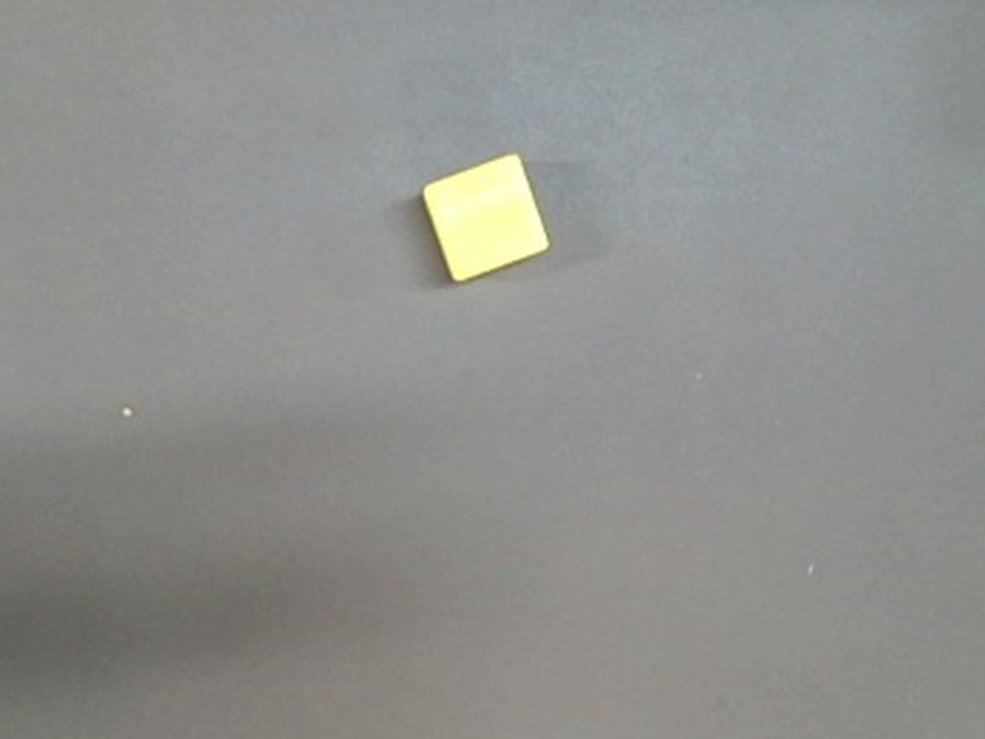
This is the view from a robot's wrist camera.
- the yellow block near (482, 210) grasp width: 5 cm
